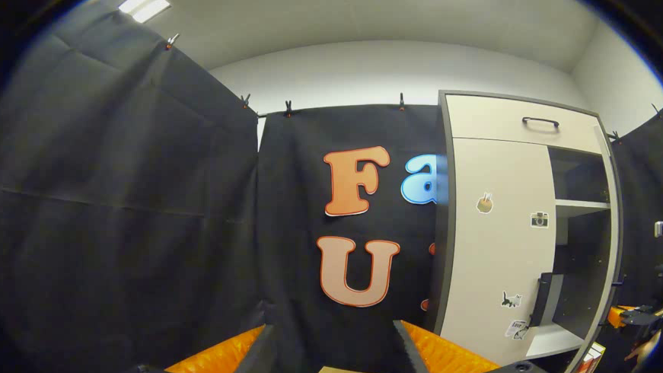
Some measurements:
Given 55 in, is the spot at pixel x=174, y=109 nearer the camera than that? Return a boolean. True
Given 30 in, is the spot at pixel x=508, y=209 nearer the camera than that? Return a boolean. True
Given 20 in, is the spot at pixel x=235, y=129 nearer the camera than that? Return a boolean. False
